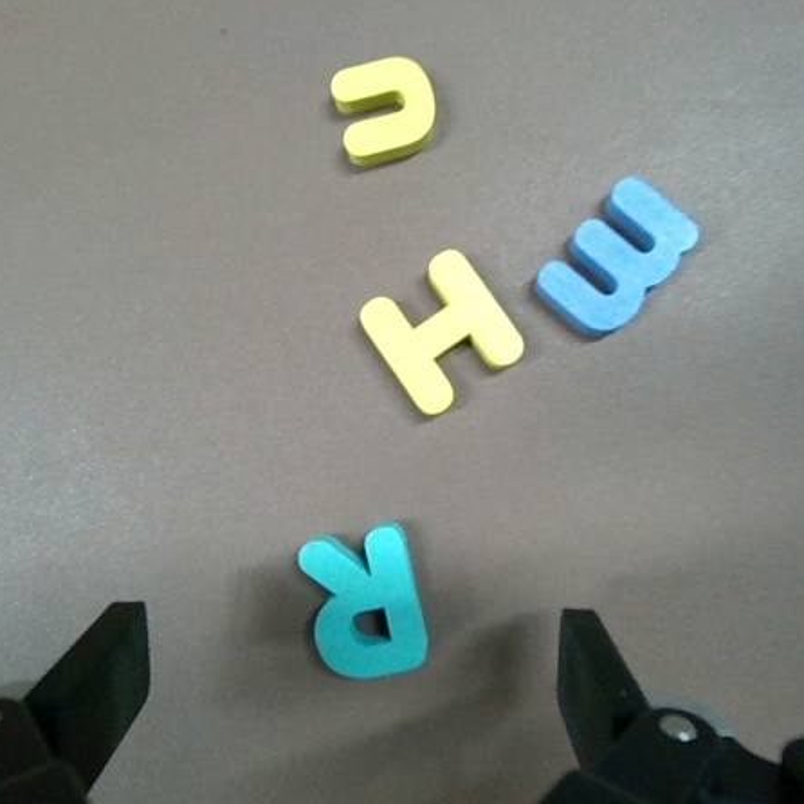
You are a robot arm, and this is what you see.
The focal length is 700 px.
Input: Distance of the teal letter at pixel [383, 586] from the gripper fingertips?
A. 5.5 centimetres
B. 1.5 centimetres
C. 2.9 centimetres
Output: B.
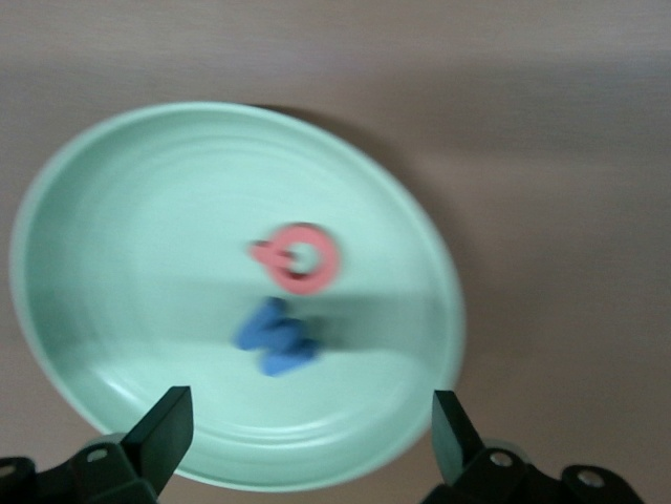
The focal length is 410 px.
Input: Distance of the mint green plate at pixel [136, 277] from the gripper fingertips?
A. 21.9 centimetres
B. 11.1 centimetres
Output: B.
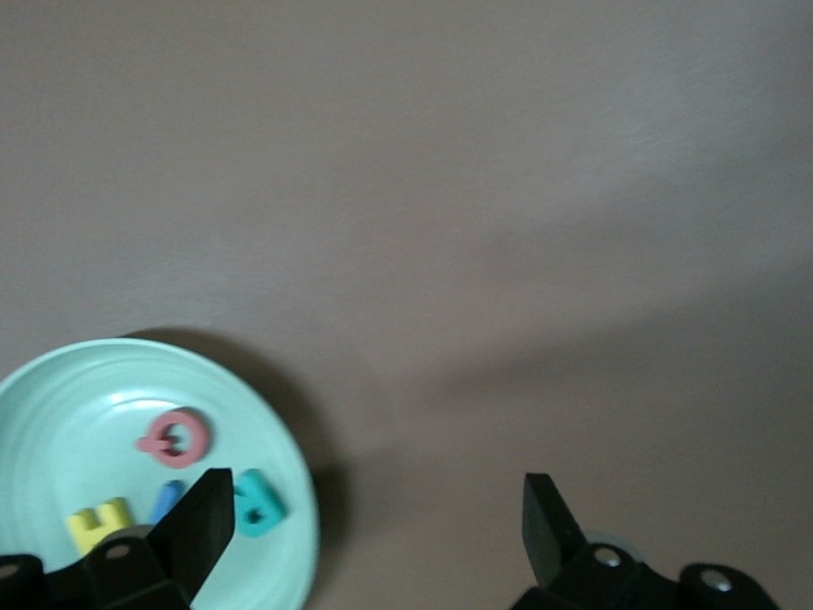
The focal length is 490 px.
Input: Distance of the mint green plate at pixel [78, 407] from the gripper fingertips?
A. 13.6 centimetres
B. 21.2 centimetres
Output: B.
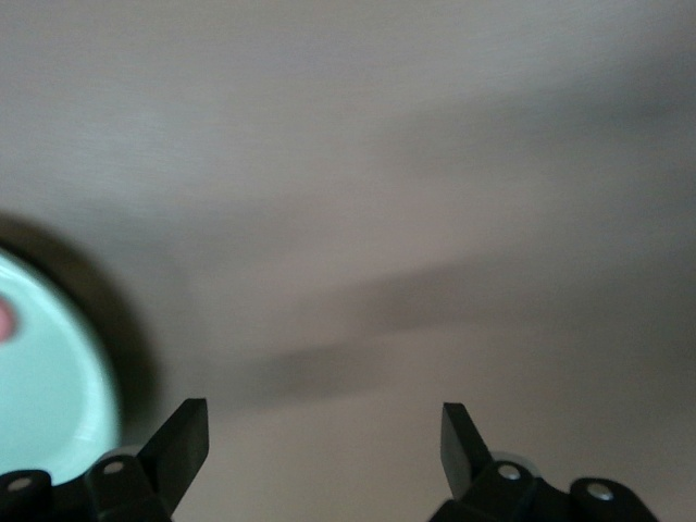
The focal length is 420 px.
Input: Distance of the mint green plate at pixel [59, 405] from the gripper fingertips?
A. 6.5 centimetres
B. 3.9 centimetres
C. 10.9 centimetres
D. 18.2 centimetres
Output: D.
